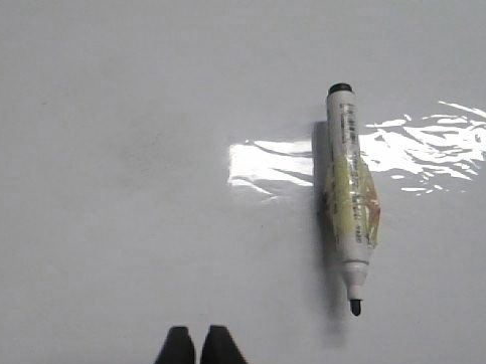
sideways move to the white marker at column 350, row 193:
Right by 8.2 centimeters.
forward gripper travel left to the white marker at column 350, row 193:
14.8 centimeters.
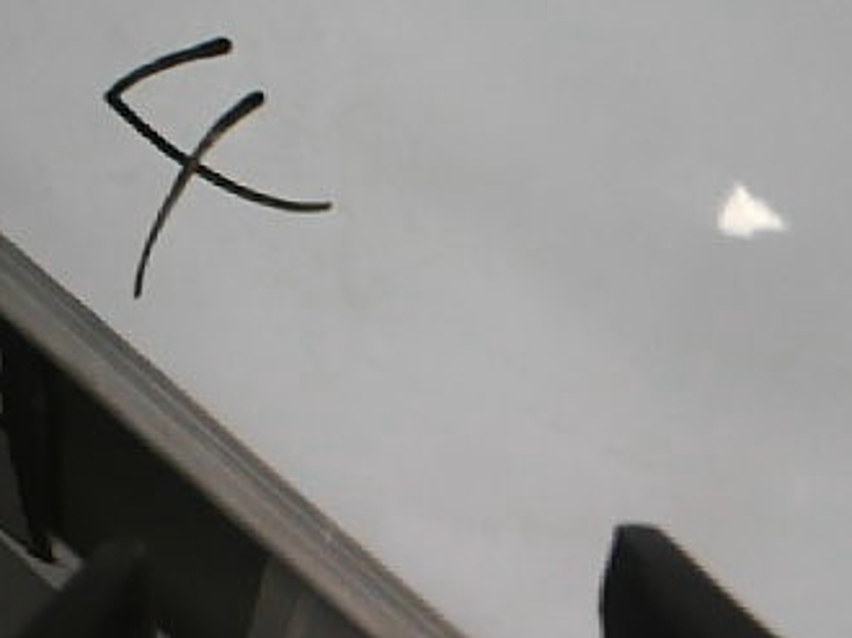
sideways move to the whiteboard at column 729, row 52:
Right by 8.3 centimeters.
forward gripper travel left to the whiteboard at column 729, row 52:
20.3 centimeters.
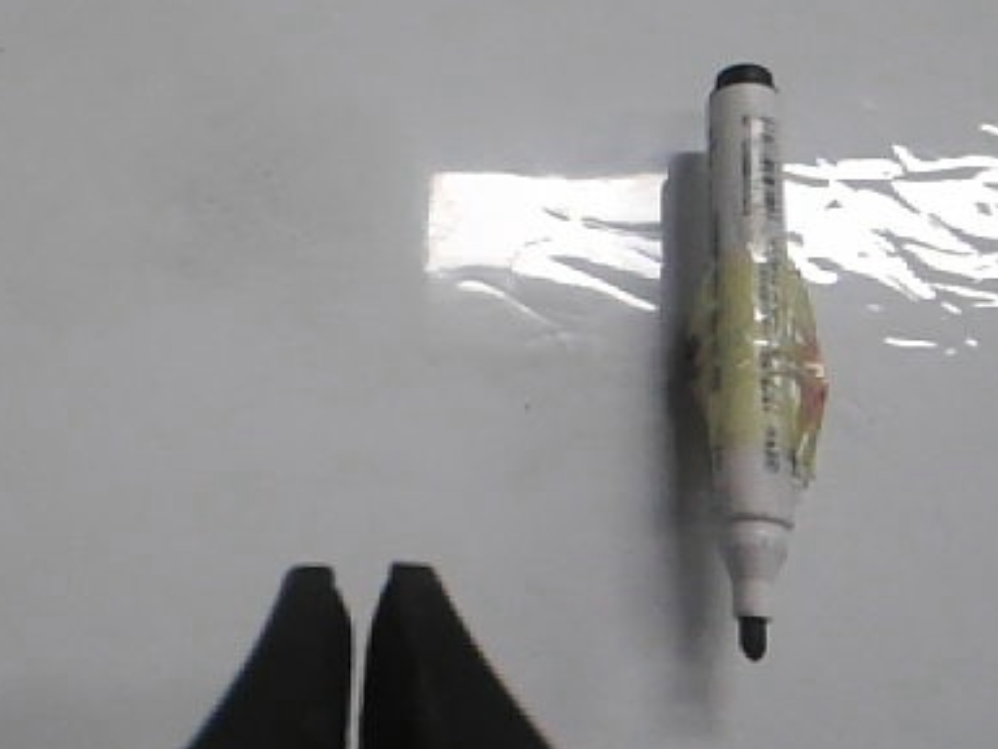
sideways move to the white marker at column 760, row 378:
Right by 8.4 centimeters.
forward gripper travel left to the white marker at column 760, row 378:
14.1 centimeters.
